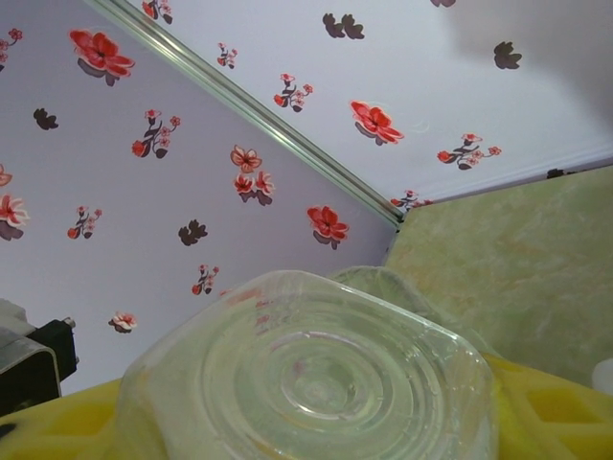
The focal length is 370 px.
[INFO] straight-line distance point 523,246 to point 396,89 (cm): 32
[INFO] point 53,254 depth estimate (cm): 65
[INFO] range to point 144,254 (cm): 71
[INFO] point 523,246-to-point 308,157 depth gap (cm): 30
